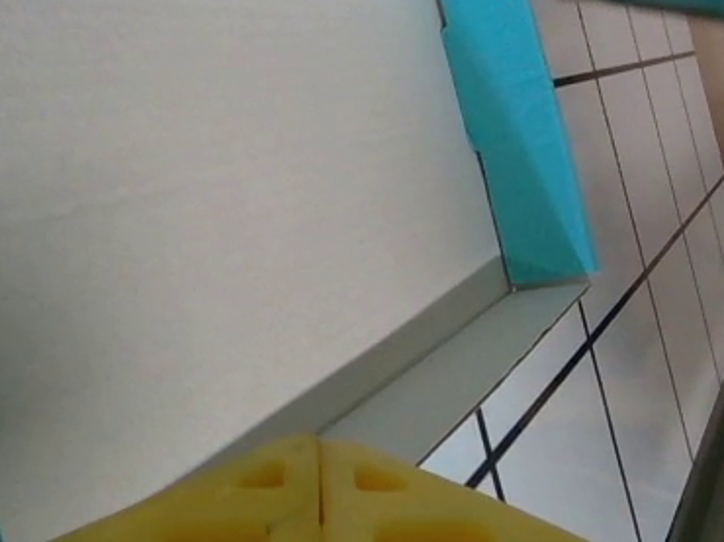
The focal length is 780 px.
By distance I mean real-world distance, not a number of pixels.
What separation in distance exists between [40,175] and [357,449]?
6.6cm

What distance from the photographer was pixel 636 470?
1.088 ft

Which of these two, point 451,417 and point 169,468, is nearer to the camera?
point 169,468

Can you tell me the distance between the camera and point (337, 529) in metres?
0.07

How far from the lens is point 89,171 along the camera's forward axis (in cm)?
12.4

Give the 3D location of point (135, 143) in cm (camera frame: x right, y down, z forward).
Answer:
(-4.0, -2.2, 13.3)

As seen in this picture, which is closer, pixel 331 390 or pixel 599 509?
pixel 331 390

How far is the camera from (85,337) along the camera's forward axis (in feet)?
0.39

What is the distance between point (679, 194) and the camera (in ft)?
1.59

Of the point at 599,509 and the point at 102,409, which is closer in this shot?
the point at 102,409

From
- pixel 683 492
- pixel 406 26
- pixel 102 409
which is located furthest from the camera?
pixel 683 492

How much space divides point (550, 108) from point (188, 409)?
0.16 metres

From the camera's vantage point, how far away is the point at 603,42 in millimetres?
400

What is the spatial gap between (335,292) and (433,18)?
0.372 ft

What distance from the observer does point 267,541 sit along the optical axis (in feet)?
0.23

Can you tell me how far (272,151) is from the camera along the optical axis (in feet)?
0.54

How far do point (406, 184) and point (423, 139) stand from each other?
0.068ft

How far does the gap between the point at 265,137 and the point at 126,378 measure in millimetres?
62

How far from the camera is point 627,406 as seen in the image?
335mm

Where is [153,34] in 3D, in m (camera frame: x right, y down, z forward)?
(-0.039, -0.045, 0.140)

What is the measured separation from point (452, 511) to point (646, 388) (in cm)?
30.9

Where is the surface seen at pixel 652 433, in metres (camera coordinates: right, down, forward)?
(0.127, 0.070, 0.357)

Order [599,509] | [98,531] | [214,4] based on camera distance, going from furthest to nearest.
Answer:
[599,509], [214,4], [98,531]
